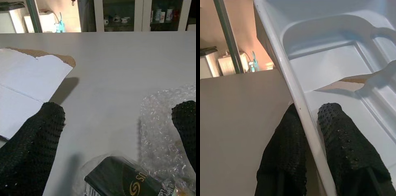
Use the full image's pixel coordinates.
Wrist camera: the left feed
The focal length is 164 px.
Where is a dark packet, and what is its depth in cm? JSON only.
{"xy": [120, 184], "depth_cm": 9.5}
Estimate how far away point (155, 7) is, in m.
1.127
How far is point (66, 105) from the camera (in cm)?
21.4
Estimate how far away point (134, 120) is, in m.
0.183
